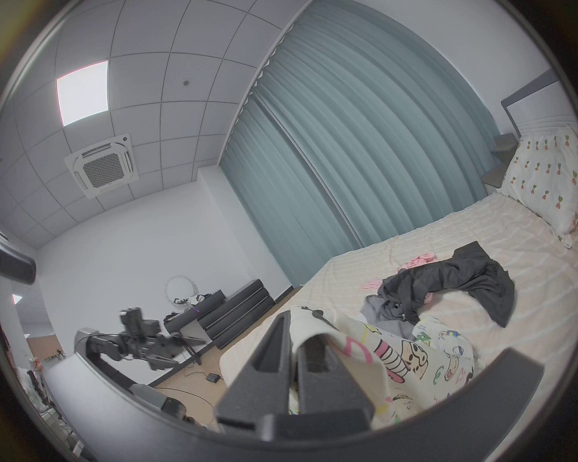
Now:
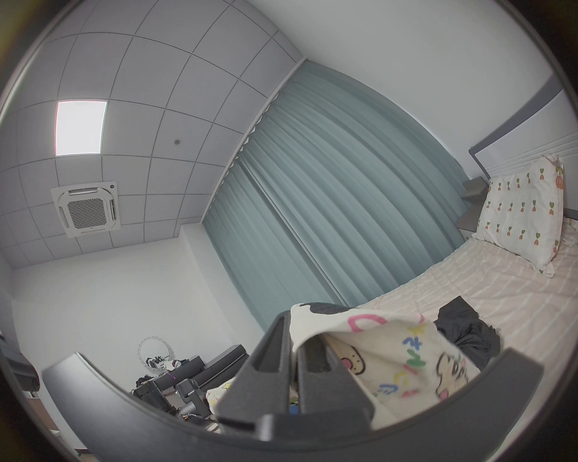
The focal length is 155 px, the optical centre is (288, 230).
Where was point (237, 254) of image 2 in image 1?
[255, 192]
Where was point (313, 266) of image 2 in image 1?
[331, 203]
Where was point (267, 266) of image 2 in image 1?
[285, 203]
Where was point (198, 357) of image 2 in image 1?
[219, 291]
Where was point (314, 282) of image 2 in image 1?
[330, 219]
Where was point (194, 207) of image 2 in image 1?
[210, 149]
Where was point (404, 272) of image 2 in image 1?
[421, 215]
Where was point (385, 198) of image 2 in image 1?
[411, 136]
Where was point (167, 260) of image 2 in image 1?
[187, 204]
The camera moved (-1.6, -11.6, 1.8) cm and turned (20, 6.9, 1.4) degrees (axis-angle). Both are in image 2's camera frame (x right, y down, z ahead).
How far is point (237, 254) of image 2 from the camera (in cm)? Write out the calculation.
Match in image 1: (255, 192)
Lens distortion: small
Without the rotation = (255, 192) rotated by (-20, -6.9, -1.4) degrees = (235, 248)
Disparity in y = 248 - 254 = -6 px, too small to triangulate
Depth by eye ~ 246.9 cm
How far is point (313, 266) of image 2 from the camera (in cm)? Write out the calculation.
Match in image 1: (331, 203)
Lens distortion: small
Without the rotation = (331, 203) rotated by (-20, -6.9, -1.4) degrees = (311, 257)
Disparity in y = 257 - 266 = -9 px, too small to triangulate
Depth by eye ~ 171.9 cm
